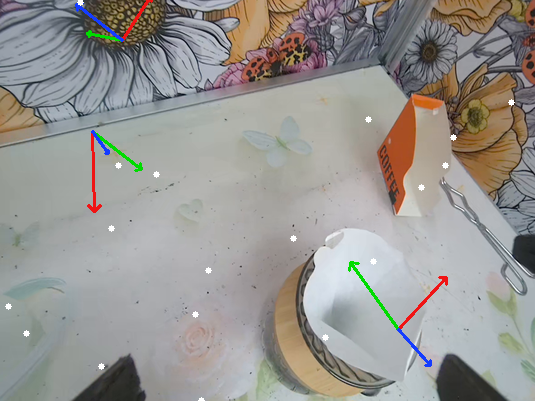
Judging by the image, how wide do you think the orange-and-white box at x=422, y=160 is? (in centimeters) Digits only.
11.6
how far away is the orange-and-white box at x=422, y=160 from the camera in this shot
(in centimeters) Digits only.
45.8
